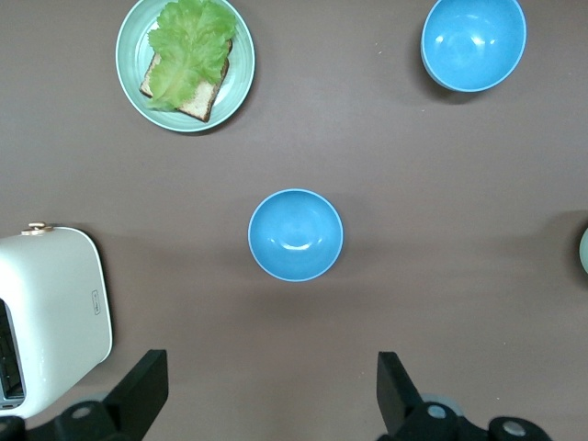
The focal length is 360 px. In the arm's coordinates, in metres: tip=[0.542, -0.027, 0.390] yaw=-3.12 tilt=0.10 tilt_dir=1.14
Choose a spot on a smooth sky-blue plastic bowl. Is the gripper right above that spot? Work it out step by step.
Smooth sky-blue plastic bowl: at (295, 227)
Where the gripper would land: (300, 220)
Gap right in the picture ≈ -0.009 m
Gap up in the picture ≈ -0.010 m
Picture right, in the arm's axes = (cos(yaw), sin(yaw)) = (cos(-3.12), sin(-3.12)) = (-1.000, -0.022)
Picture up, in the arm's axes = (-sin(yaw), cos(yaw)) = (0.022, -1.000)
Move = gap right * picture right + gap up * picture up = -0.009 * (-1.000, -0.022) + (-0.010) * (0.022, -1.000) = (0.009, 0.010) m
Goal = tip + move = (0.542, -0.027) + (0.009, 0.010) = (0.551, -0.017) m
Length of the move = sqrt(0.009^2 + 0.010^2) = 0.013 m
Lined up (within 0.02 m)? 0.013 < 0.02, so yes
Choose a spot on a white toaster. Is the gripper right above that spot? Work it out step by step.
White toaster: at (56, 328)
Where the gripper would land: (300, 220)
Gap right in the picture ≈ -0.317 m
Gap up in the picture ≈ -0.115 m
Picture right, in the arm's axes = (cos(yaw), sin(yaw)) = (cos(-3.12), sin(-3.12)) = (-1.000, -0.022)
Picture up, in the arm's axes = (-sin(yaw), cos(yaw)) = (0.022, -1.000)
Move = gap right * picture right + gap up * picture up = -0.317 * (-1.000, -0.022) + (-0.115) * (0.022, -1.000) = (0.314, 0.122) m
Goal = tip + move = (0.542, -0.027) + (0.314, 0.122) = (0.856, 0.095) m
Length of the move = sqrt(0.314^2 + 0.122^2) = 0.337 m
Lined up (within 0.02 m)? 0.337 >= 0.02, so no
